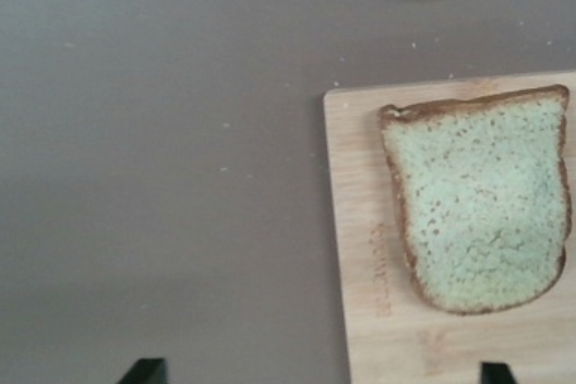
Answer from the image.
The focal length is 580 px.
**Question:** Please say which way the bread must be moved horizontally for it to be centred in this photo.
**Answer:** left

**Question:** Does the bread measure over 20 centimeters across?
**Answer:** no

